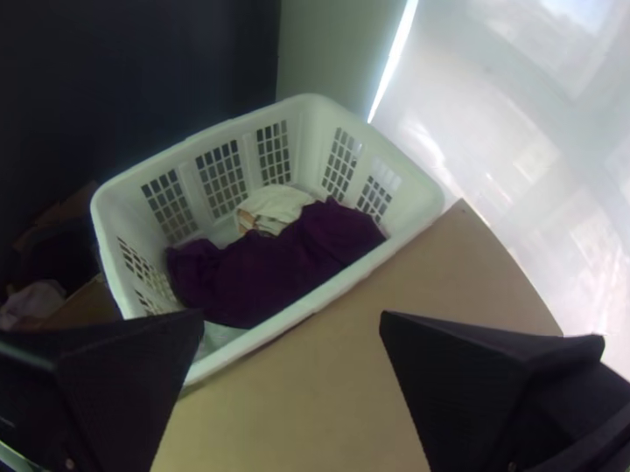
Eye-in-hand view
camera-to-spot at pixel (x=367, y=153) minus camera-to-spot at pixel (x=408, y=448)?
29.8 centimetres

From this vantage point, how far off is the spot at pixel (x=484, y=56)?
51.6 centimetres

Check if the spot at pixel (x=367, y=216) is closer to camera than the spot at pixel (x=245, y=397). True or false?
false

